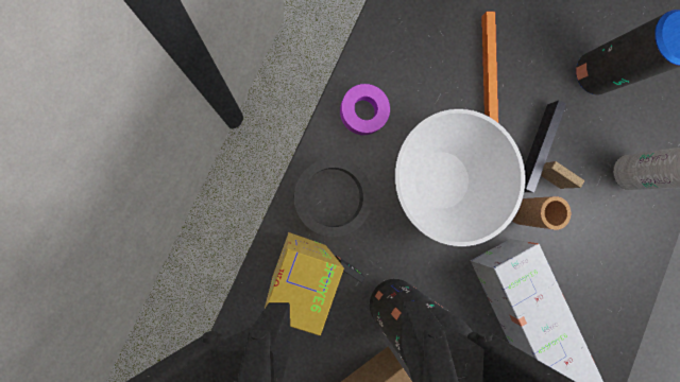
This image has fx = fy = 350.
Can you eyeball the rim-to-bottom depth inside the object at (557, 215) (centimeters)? 6.5
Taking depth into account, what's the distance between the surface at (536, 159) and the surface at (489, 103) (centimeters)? 10.2
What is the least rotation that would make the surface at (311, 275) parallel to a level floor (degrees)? 0
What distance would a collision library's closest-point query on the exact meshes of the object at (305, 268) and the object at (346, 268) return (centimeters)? 1.6
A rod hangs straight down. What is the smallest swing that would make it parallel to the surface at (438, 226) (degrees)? 36
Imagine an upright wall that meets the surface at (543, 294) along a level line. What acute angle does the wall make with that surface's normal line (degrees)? 0
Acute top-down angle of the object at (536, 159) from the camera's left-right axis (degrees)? 67
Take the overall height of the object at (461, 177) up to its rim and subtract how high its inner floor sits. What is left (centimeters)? 5.7
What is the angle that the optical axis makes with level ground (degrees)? 82
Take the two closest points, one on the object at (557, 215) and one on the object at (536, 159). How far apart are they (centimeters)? 0.8
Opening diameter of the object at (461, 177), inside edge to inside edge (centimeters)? 15.9
